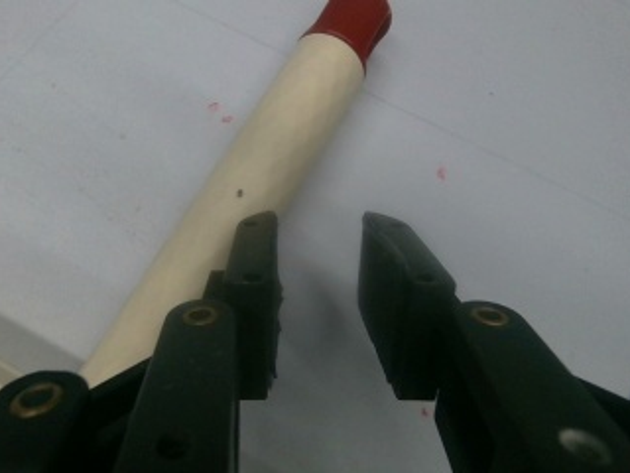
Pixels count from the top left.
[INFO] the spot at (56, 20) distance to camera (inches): 5.3
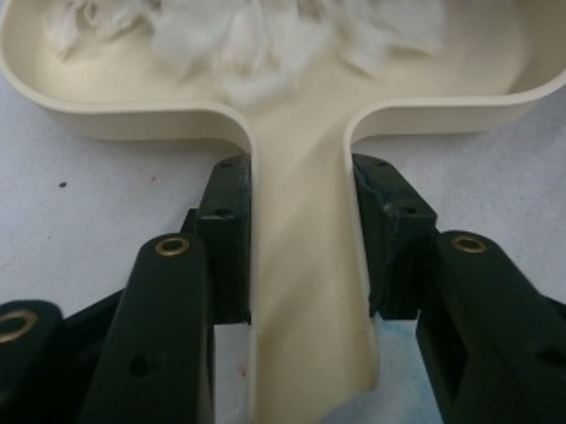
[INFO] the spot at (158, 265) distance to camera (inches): 2.6
